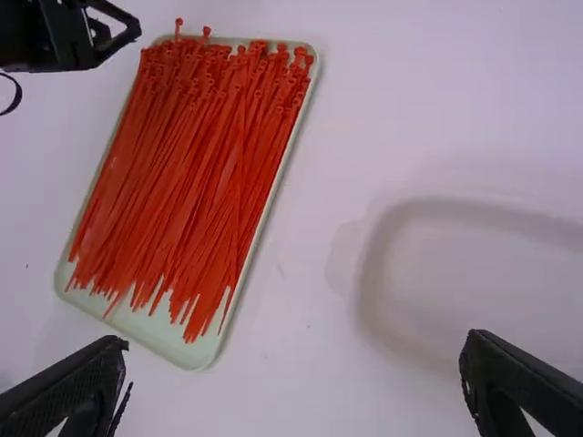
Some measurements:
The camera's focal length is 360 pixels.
Prompt: TCP to the tray at 198,358, side/vertical/depth components? Give it in centimetres. No need to be exact.
Response: left: 10 cm, down: 21 cm, forward: 20 cm

